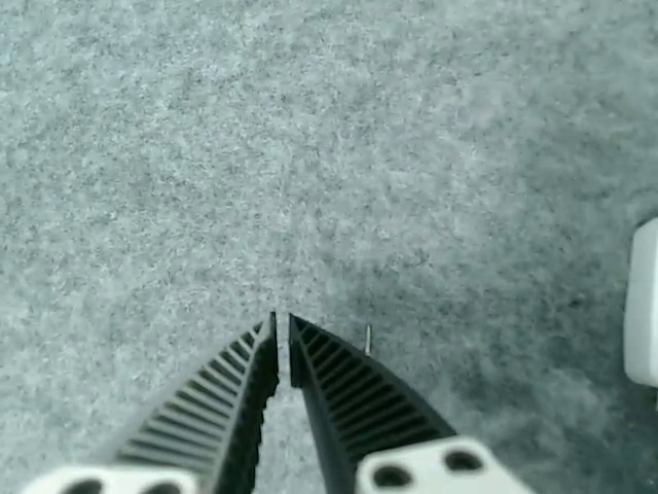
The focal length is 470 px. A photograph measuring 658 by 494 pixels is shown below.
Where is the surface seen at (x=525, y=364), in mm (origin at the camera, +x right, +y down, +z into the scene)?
(60, 35, 136)

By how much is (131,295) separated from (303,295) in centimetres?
5.9

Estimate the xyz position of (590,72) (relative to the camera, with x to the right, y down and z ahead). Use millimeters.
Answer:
(82, -52, 143)

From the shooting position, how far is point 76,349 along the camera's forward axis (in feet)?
0.51

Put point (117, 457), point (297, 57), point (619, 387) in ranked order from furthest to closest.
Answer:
point (297, 57), point (619, 387), point (117, 457)

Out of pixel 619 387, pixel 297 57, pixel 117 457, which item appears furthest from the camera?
pixel 297 57

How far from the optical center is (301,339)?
11.5 centimetres

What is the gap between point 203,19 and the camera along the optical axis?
6.66 inches

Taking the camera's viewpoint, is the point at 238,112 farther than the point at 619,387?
Yes

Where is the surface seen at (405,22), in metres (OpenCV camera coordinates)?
(0.029, -0.073, 0.156)

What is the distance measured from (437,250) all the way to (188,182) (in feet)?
0.28

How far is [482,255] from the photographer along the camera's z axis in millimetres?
142

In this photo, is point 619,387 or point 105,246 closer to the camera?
point 619,387

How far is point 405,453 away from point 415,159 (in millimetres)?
99

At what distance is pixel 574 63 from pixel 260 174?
10.4cm

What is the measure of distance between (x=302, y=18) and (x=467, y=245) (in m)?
0.10

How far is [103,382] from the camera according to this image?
0.498ft

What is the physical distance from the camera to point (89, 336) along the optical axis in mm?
156

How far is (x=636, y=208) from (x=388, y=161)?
7.3cm

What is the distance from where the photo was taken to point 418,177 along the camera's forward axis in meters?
0.15

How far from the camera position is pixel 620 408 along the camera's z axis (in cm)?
13.2

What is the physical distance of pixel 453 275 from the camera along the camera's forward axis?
143mm
